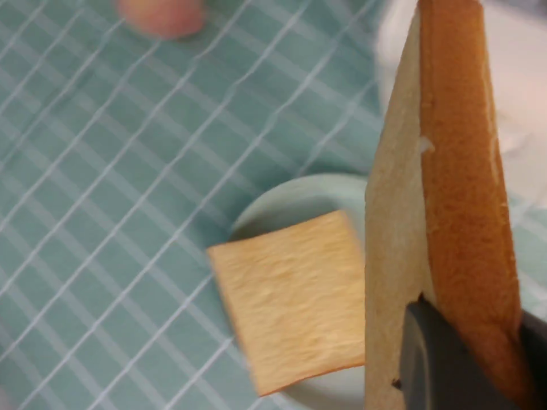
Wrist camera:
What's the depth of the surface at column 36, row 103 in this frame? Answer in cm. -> 56.0 cm.
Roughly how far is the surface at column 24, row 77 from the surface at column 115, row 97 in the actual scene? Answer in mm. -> 129 mm.
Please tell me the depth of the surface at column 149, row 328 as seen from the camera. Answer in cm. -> 45.3 cm.
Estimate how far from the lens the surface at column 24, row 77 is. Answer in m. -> 0.575 m.
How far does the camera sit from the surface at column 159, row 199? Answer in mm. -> 483 mm.
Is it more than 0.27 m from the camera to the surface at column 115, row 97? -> Yes.
